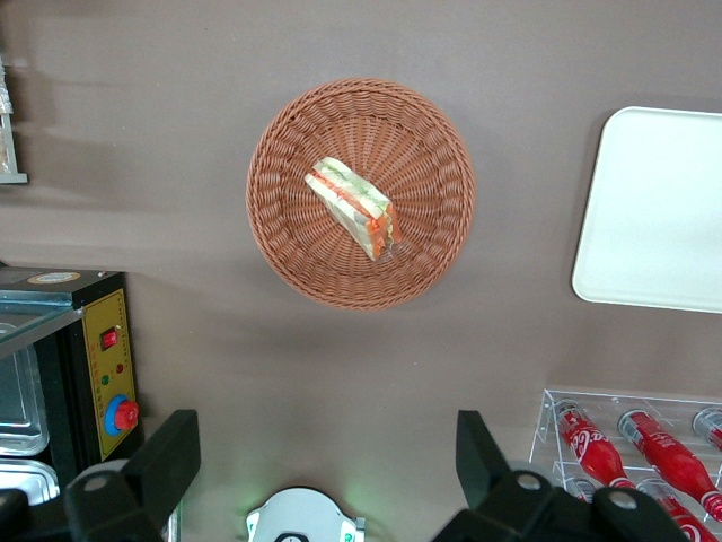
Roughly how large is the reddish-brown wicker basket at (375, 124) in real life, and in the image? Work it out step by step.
Physical size ~ 29.1 cm
Edges: (349, 308), (371, 79)
Apparent size = sqrt((371 - 349)**2 + (308 - 79)**2) = 230 px
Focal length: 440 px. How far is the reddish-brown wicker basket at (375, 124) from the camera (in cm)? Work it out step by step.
Distance from the camera = focal length * physical size / apparent size = 440 * 29.1 / 230 = 55.7 cm
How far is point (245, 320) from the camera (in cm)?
66.5
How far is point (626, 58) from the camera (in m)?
0.555
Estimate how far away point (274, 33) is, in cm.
56.6
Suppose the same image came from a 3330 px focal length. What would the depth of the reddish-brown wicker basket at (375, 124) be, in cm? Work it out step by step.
Distance from the camera = focal length * physical size / apparent size = 3330 * 29.1 / 230 = 421.3 cm
